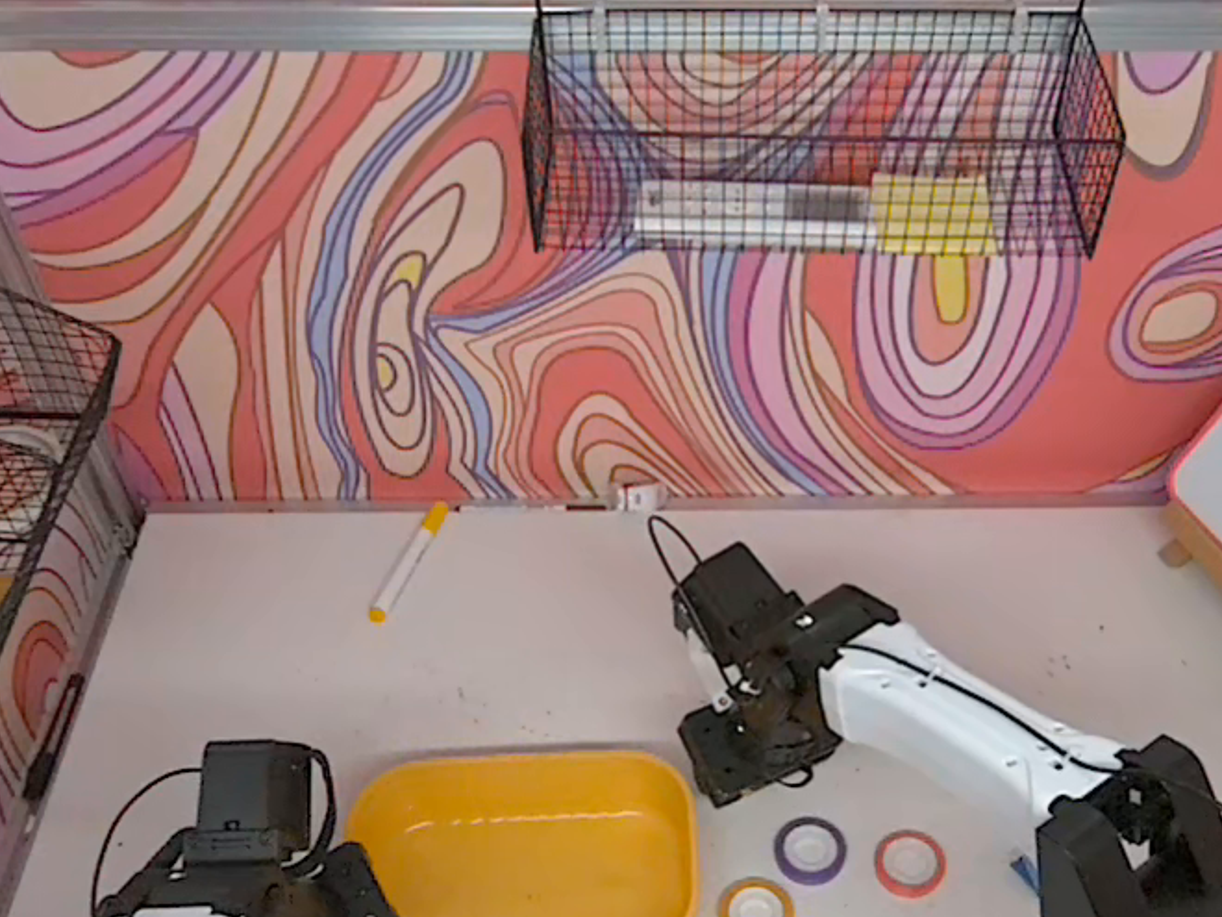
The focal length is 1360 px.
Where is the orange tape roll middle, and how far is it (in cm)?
(756, 912), 97.2 cm
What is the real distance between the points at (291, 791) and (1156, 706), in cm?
68.8
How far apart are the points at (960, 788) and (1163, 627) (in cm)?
52.0
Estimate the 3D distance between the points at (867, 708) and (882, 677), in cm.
1.9
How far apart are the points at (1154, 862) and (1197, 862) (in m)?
0.046
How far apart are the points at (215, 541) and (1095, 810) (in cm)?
86.6
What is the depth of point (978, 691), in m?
0.718
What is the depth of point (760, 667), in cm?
79.1
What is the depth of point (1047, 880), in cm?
63.8
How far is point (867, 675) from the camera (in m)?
0.746
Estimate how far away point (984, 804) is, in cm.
70.2
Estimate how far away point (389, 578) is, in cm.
116.5
